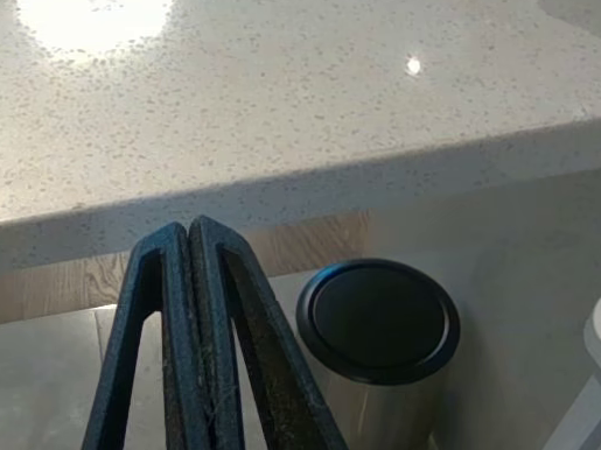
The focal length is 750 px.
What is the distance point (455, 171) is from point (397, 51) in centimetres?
8.9

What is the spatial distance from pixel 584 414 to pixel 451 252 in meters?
0.537

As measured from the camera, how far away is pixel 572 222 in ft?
2.638

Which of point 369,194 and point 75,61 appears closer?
point 369,194

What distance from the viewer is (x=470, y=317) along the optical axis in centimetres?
104.1

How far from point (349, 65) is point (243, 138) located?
8.9cm

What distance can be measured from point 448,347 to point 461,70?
1.886 feet

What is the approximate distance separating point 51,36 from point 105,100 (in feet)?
0.278

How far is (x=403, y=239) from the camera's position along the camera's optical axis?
47.88 inches

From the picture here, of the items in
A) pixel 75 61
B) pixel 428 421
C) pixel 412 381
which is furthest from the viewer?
pixel 428 421

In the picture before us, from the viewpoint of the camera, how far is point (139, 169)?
397mm

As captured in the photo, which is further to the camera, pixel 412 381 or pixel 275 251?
pixel 275 251

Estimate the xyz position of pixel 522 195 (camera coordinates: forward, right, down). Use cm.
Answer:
(87.8, 22.9, -2.9)

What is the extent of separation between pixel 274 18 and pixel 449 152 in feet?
0.508

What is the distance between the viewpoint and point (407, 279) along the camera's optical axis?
3.447 feet

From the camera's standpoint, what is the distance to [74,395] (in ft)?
3.976

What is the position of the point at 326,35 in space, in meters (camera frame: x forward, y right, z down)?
(0.490, 0.013, -0.117)

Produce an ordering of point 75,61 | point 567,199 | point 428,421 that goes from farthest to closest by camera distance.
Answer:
point 428,421, point 567,199, point 75,61

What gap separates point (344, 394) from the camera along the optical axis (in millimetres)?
971

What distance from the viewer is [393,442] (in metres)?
1.054

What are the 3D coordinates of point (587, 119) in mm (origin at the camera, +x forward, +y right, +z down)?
(441, 146, -54)

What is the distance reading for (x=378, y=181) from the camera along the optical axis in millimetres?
425

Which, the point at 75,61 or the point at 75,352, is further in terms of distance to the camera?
the point at 75,352
